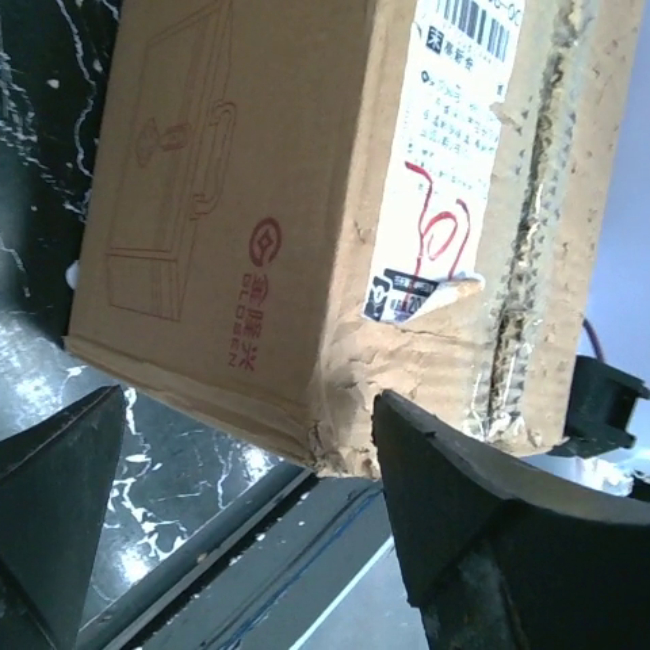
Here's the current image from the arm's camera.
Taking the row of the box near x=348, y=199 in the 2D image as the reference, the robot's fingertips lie below it.
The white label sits 5 inches from the gripper's fingertips.
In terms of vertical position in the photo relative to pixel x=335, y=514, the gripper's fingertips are further up.
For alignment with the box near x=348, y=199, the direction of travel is right.
